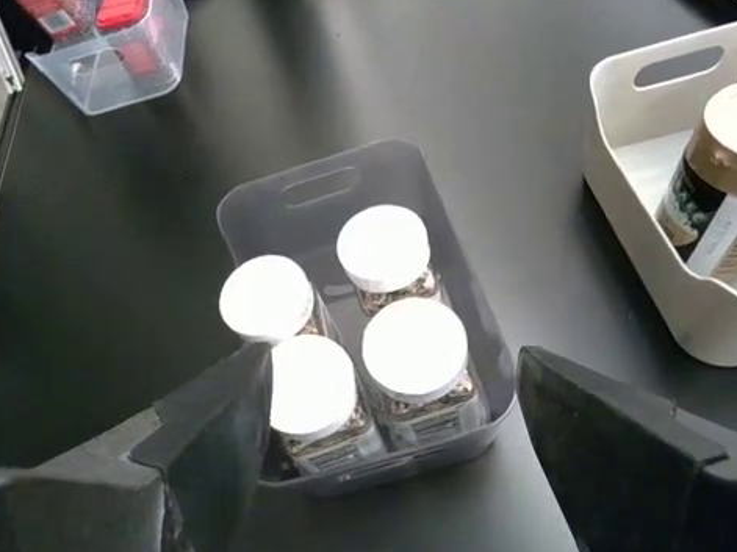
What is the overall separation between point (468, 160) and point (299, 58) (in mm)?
247

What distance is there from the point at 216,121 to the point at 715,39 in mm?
423

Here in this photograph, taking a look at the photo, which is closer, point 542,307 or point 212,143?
point 542,307

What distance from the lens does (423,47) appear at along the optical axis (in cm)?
51.3

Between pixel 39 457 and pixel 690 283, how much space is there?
426mm

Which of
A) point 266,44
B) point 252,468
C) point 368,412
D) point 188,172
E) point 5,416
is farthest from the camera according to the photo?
point 266,44

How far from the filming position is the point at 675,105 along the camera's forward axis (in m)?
0.366

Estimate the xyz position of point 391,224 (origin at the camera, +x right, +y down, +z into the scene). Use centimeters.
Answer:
(1.1, -2.6, 25.3)

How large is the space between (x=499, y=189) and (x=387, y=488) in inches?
9.21

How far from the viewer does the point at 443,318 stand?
0.222m

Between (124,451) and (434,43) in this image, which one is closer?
(124,451)

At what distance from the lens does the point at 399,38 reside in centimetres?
52.9

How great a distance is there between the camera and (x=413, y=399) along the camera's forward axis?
0.209 meters

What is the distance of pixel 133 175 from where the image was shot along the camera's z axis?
49.4cm

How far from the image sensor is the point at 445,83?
47.7 centimetres

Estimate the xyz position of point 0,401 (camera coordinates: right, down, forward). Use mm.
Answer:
(-283, 97, 376)

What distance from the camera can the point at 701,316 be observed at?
10.83 inches

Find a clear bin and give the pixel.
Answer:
[310,191]
